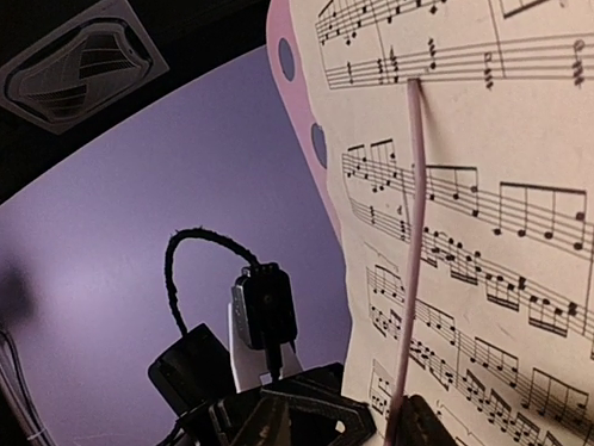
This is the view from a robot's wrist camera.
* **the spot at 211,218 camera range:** 23.9 inches
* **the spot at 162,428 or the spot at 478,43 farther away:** The spot at 162,428
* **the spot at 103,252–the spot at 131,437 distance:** 12.4 inches
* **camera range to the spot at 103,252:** 23.8 inches
